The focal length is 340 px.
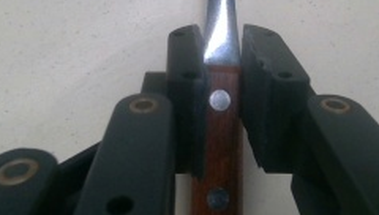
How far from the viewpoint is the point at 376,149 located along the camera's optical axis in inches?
2.53

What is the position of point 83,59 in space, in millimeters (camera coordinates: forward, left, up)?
(107, 33, 15)

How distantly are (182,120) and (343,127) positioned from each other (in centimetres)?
3.7

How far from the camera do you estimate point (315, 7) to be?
118 millimetres

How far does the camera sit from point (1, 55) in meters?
0.105

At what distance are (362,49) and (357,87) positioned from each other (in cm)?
1.4

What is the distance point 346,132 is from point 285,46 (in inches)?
1.29

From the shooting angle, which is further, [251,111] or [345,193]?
[251,111]

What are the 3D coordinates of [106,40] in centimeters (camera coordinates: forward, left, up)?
(10.9, 2.6, 2.1)

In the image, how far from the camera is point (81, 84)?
4.17 inches

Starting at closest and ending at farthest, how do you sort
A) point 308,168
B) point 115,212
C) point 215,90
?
point 115,212
point 308,168
point 215,90

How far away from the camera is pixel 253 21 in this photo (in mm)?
111

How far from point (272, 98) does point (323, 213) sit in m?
0.027

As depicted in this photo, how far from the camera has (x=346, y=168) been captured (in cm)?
6.0

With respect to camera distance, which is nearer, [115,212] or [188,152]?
[115,212]

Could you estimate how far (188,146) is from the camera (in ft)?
0.282

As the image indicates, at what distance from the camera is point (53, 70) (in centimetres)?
10.6

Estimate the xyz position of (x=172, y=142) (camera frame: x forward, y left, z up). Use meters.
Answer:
(0.074, 0.003, -0.008)

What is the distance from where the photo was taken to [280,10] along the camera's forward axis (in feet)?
0.380

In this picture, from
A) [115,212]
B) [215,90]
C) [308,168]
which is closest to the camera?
[115,212]

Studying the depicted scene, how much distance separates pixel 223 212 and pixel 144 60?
52mm

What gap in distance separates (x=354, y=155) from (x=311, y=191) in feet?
0.055

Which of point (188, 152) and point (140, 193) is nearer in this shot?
point (140, 193)
